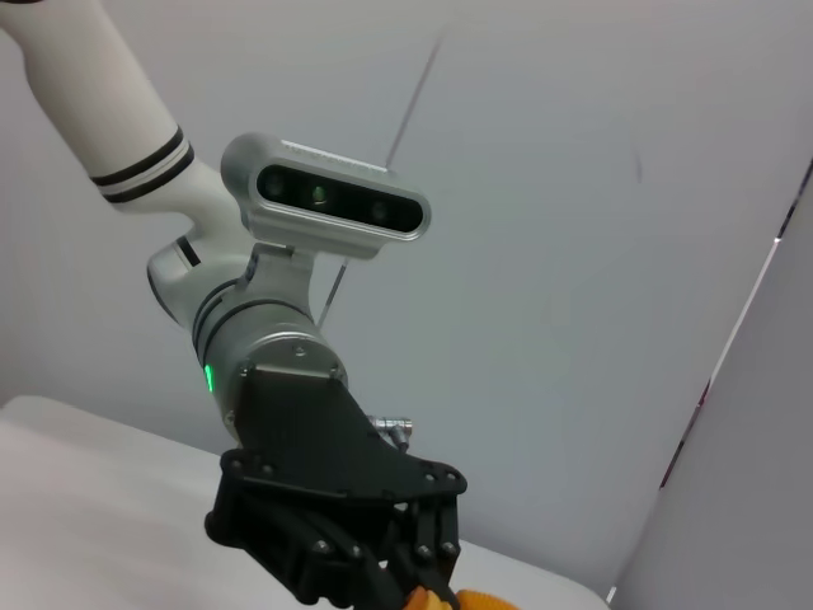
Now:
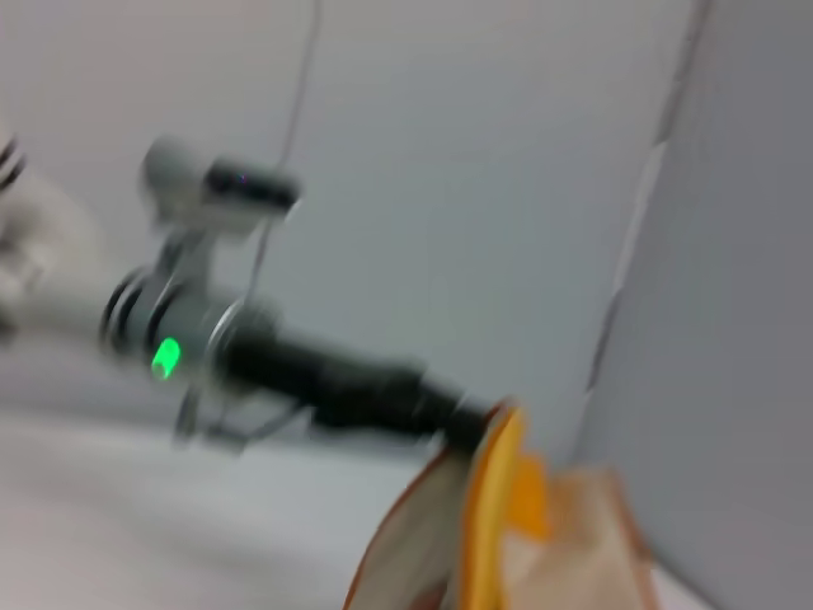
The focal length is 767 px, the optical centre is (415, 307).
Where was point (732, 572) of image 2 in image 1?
out of view
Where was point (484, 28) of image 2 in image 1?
[596, 109]
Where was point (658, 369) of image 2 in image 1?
[726, 500]
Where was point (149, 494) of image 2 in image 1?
[159, 527]
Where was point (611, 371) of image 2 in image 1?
[674, 490]
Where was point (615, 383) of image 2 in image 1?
[676, 503]
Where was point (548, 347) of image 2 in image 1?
[609, 449]
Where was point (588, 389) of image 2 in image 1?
[647, 502]
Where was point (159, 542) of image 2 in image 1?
[154, 582]
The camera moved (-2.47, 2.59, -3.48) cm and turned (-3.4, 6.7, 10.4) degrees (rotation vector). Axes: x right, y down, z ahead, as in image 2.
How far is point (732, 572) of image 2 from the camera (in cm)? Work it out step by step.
Same point in image 1: out of view, so can't triangulate
Depth ≈ 69.2 cm
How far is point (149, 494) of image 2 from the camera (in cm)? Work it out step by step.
Same point in image 1: (159, 527)
Lens distortion: small
Corrected for the turn = (159, 527) rotated by (3.4, -6.7, -10.4) degrees = (103, 539)
Parallax in x = 103 − 149 = -46 px
Pixels from centre = 103 − 415 = -312 px
Depth = (focal length × move right − pixels from centre × move ahead) ÷ parallax = (767 × (-2.47) − (-312) × (-3.48)) ÷ (-46) = (-1894.49 − 1085.76) ÷ (-46) = -2980.25 ÷ (-46) = 64.8 cm
